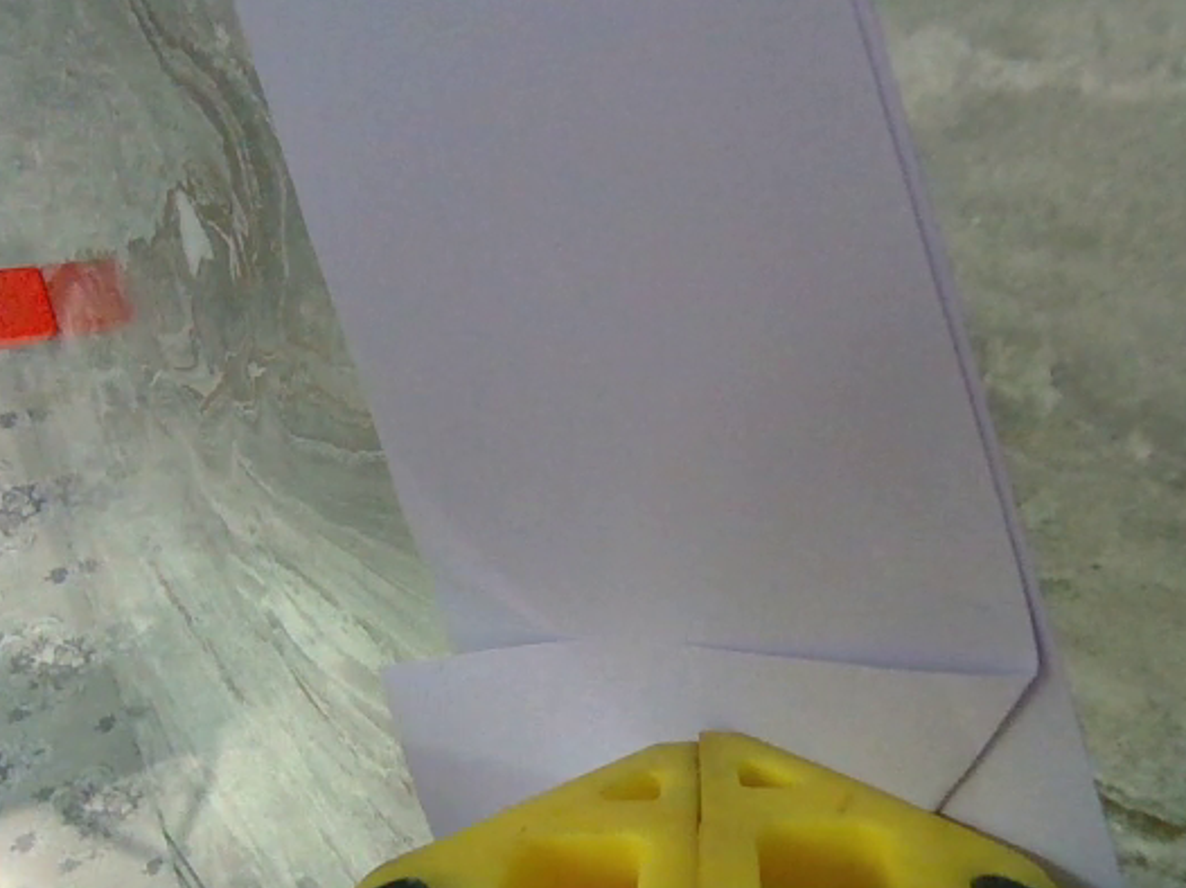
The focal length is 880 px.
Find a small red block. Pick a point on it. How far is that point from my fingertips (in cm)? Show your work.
Where the fingertips would meet: at (700, 782), depth ≈ 9.3 cm
Small red block: at (7, 303), depth ≈ 37.2 cm
Forward = object depth - fingertip depth = 37.2 - 9.3 = 27.9 cm
Right of the fingertips ≈ -29.3 cm
Down from the fingertips ≈ -9.8 cm
Distance = sqrt(forward^2 + right^2 + down^2) = sqrt(27.9^2 + (-29.3)^2 + (-9.8)^2) = 41.6 cm
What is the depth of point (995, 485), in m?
0.061
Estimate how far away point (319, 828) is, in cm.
25.4
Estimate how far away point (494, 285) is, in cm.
10.3
